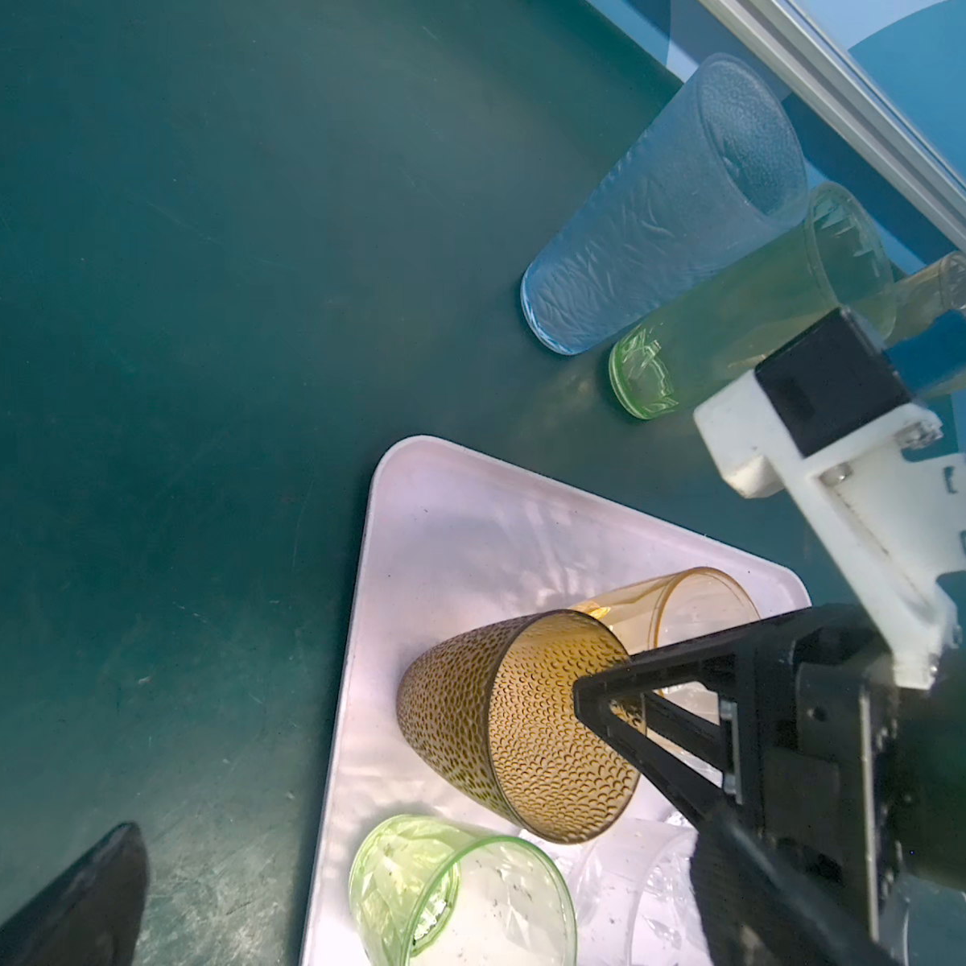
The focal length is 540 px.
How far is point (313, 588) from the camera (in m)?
0.259
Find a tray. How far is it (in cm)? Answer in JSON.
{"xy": [486, 545], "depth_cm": 30.7}
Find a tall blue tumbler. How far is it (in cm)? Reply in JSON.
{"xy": [700, 196], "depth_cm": 24.5}
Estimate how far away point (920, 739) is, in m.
0.132
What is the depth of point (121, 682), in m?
0.217
